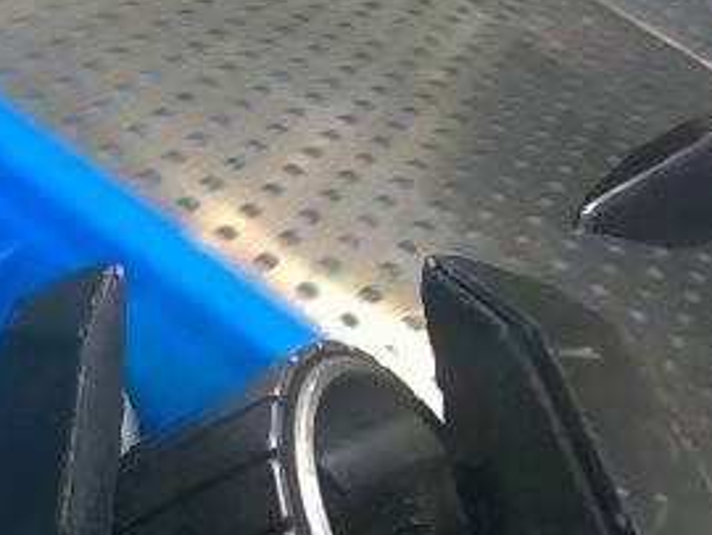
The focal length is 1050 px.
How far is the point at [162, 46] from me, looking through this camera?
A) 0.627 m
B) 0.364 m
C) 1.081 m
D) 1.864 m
B)
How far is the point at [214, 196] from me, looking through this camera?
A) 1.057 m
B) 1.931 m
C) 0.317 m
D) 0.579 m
C)
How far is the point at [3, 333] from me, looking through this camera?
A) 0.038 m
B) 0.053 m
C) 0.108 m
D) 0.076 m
D)
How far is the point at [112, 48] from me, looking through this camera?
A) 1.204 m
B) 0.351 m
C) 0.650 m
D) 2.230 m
B)
